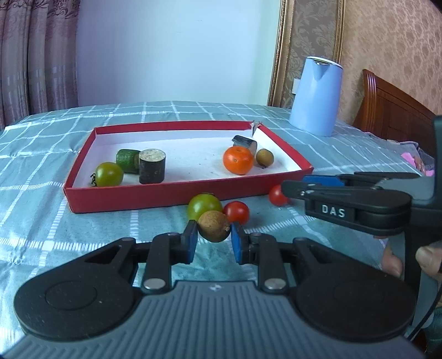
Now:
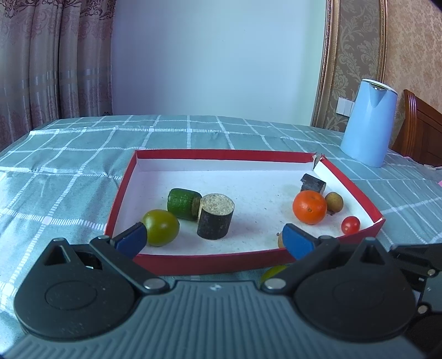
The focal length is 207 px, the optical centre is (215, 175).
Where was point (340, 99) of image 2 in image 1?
[295, 79]
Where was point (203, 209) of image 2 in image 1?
[140, 158]
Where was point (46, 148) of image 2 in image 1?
[21, 138]
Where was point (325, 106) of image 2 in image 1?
[280, 87]
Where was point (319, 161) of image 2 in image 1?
[257, 128]
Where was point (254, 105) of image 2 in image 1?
[212, 90]
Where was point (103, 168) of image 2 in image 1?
[69, 146]
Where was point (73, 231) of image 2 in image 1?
[45, 190]
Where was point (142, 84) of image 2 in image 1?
[106, 78]
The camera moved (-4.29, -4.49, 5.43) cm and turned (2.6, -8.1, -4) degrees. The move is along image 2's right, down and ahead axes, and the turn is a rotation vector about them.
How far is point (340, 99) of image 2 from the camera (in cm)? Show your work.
Match in image 1: (295, 79)
Lens distortion: too large to triangulate
Depth: about 89.3 cm
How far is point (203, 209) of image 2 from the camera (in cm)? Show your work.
Match in image 1: (140, 158)
Lens distortion: small
With the camera's turn undone = (140, 158) rotated by (-2.6, 8.1, 4) degrees = (173, 164)
Disparity in y = 164 - 209 = -45 px
Pixels from centre = 164 - 175 = -11 px
Depth = (focal length * move down - pixels from centre * move ahead) / disparity = (207 * (-4.49) - (-11) * 5.43) / (-45) = (-929.43 - (-59.73)) / (-45) = -869.7 / (-45) = 19.3 cm
